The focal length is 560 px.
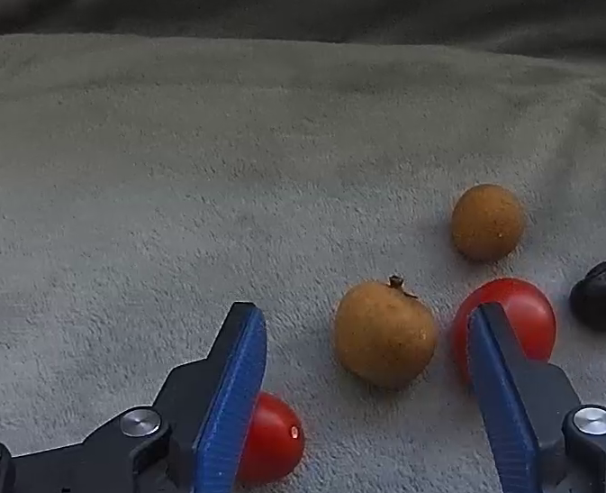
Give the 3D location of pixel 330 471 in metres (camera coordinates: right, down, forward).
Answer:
(0.006, 0.061, 0.142)

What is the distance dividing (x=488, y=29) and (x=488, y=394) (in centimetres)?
24.3

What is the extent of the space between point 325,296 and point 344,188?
0.04m

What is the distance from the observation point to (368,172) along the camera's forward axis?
7.86 inches

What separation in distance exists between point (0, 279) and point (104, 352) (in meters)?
0.04

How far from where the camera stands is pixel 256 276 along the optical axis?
172 mm

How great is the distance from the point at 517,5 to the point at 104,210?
0.24 metres

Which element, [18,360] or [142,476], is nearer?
[142,476]

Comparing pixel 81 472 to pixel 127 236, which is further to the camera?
pixel 127 236

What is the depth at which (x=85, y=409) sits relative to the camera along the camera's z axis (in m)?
0.14

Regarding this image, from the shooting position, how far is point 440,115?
0.22 meters

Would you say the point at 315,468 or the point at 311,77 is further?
the point at 311,77

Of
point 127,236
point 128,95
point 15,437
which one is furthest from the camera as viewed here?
point 128,95

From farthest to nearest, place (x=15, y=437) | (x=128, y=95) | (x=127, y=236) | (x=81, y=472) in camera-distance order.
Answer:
1. (x=128, y=95)
2. (x=127, y=236)
3. (x=15, y=437)
4. (x=81, y=472)

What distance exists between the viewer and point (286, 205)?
188mm

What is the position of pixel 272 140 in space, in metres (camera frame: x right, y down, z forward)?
(-0.012, -0.039, 0.202)

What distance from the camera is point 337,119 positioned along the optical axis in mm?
212

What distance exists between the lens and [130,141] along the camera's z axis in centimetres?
19.3

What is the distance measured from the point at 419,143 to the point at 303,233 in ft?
0.21

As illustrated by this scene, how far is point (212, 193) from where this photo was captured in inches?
7.33

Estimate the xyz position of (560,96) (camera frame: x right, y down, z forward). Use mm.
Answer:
(123, -70, 239)

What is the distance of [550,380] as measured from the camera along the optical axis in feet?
0.29
